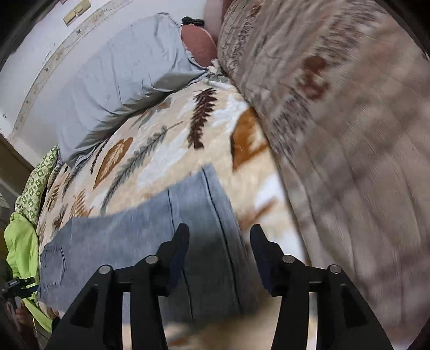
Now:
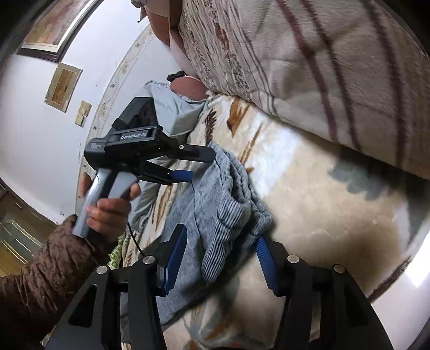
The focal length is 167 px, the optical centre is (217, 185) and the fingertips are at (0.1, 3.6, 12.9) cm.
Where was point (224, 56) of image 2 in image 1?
[289, 87]
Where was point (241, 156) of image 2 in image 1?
[241, 219]
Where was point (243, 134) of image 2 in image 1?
[249, 187]
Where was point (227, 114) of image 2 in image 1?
[231, 122]
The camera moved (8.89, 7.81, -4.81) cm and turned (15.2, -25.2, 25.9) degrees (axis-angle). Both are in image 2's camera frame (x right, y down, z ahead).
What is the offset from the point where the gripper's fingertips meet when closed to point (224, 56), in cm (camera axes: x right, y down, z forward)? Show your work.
In image 1: (289, 87)
Lens distortion: significant, but it mostly cancels in the depth
Without the rotation = (289, 87) rotated by (-15.2, 25.2, -25.9) degrees = (326, 83)
Disparity in x = 326 - 224 = 102 px
Pixels from centre = 326 - 217 = 109 px
Depth = (focal length · move right - pixels from centre · move ahead) / disparity = (167 · 8.89 - 109 · (-4.81)) / 102 = (1484.63 - (-524.29)) / 102 = 2008.92 / 102 = 19.7 cm
Right of the camera ≈ 1.1 cm
Down from the camera ≈ -19.5 cm
Offset = (right, down, depth) - fingertips = (1.1, -19.5, 19.7) - (0.1, 3.6, 12.9) = (1.0, -23.1, 6.8) cm
Is that point where the fingertips would close? no
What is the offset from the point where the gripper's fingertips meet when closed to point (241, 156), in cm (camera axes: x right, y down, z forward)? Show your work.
In image 1: (241, 219)
Lens distortion: small
Without the rotation = (241, 219) rotated by (-15.2, 25.2, -25.9) degrees = (362, 242)
Disparity in x = 362 - 241 = 121 px
Pixels from centre = 362 - 217 = 145 px
Depth = (focal length · move right - pixels from centre · move ahead) / disparity = (167 · 8.89 - 145 · (-4.81)) / 121 = (1484.63 - (-697.45)) / 121 = 2182.08 / 121 = 18.0 cm
Right of the camera = (x - centre x) · depth / focal length = (241 - 217) · 18.0 / 167 = 2.6 cm
Down from the camera = (y - centre y) · depth / focal length = (156 - 185) · 18.0 / 167 = -3.1 cm
Offset = (right, down, depth) - fingertips = (2.6, -3.1, 18.0) - (0.1, 3.6, 12.9) = (2.5, -6.7, 5.1) cm
Is that point where the fingertips would close? no
